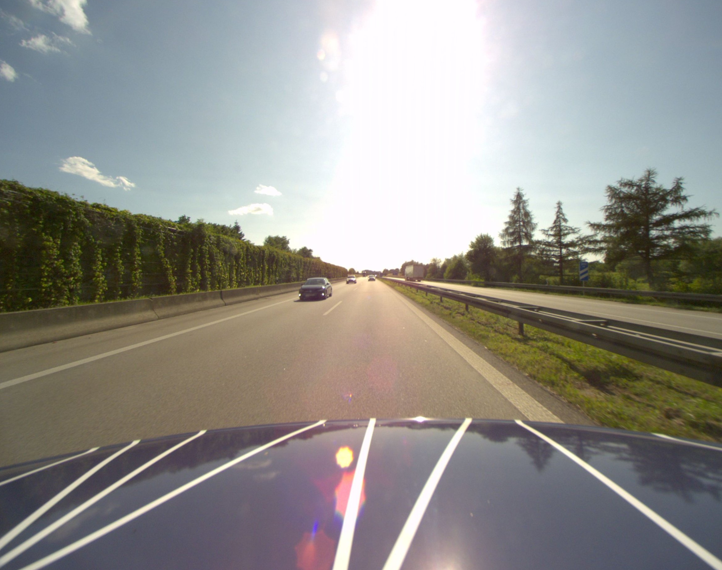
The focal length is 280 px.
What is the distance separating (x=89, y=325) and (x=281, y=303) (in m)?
9.81

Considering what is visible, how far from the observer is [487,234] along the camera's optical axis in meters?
44.4

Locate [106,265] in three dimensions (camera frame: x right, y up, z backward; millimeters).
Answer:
(-9806, 761, -11384)

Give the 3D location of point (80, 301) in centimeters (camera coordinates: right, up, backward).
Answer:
(-1001, -59, -1062)

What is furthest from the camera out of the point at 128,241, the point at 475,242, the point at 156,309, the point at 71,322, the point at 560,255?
the point at 475,242

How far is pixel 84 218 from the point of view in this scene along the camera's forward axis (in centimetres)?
1047

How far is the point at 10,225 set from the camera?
8371 millimetres

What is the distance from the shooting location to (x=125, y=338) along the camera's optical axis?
870cm

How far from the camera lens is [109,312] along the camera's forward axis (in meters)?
9.50

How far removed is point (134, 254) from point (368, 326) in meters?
10.6

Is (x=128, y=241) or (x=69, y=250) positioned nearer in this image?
(x=69, y=250)

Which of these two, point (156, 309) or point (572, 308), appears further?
point (572, 308)

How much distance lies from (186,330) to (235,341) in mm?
2938

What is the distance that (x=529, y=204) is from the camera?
34.7 meters

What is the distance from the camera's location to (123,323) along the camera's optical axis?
991 centimetres

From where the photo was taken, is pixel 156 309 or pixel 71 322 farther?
pixel 156 309

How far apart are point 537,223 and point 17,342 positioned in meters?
43.6

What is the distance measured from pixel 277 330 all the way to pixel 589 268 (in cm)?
2366

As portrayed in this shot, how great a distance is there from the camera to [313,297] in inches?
718

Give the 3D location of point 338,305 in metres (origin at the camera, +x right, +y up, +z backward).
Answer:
(-1.21, -1.11, -15.83)

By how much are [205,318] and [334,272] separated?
206ft

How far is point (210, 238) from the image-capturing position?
1746 centimetres

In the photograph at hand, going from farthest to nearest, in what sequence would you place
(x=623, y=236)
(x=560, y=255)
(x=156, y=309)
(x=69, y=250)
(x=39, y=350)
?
(x=560, y=255)
(x=623, y=236)
(x=156, y=309)
(x=69, y=250)
(x=39, y=350)
